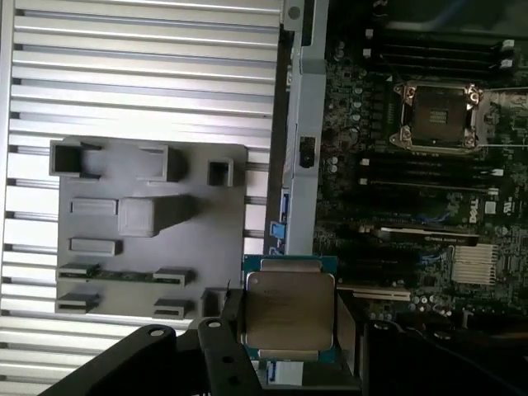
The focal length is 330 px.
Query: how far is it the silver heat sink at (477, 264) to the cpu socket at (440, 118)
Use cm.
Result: 17 cm
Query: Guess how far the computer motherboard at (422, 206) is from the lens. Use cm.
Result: 36 cm
